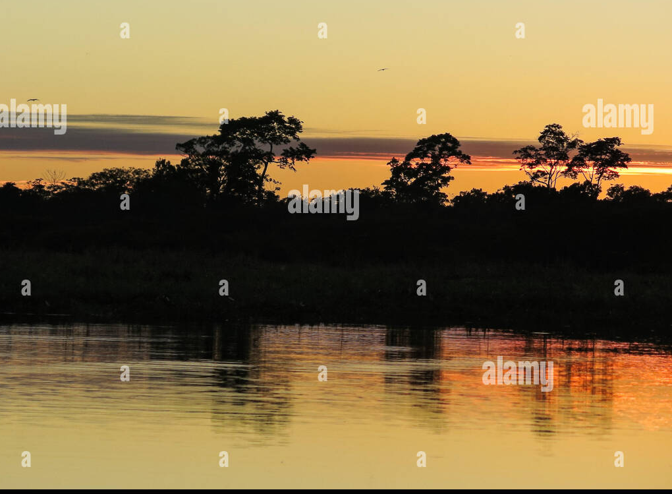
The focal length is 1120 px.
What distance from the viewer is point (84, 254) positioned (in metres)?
50.9

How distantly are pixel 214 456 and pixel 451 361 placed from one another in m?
12.3

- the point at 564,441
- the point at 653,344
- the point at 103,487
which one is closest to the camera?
the point at 103,487

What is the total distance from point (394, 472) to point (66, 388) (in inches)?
318

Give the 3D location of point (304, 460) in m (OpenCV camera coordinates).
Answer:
(-0.42, 2.87, 15.13)

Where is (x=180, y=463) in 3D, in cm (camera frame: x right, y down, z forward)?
(-204, 284, 1474)

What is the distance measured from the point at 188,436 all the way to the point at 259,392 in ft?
14.0

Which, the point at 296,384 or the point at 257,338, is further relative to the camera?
the point at 257,338

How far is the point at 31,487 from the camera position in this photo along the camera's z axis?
43.5 feet

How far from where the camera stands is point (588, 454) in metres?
16.1

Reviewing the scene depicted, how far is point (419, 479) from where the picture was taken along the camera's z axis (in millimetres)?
14308

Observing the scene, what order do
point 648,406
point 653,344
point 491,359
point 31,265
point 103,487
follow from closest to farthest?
point 103,487, point 648,406, point 491,359, point 653,344, point 31,265

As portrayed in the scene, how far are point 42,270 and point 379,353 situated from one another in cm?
1937

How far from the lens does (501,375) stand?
24.3 metres

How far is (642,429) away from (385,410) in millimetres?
4248

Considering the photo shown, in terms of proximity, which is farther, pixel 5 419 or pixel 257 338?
pixel 257 338

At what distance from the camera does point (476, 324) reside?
3803cm

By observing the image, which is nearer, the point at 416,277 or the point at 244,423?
the point at 244,423

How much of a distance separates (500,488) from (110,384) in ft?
31.2

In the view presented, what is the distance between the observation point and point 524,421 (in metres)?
18.6

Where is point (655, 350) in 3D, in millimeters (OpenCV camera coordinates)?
(8766, 2840, 30903)

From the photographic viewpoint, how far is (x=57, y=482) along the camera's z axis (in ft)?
44.3

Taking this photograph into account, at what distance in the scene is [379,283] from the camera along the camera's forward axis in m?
43.8
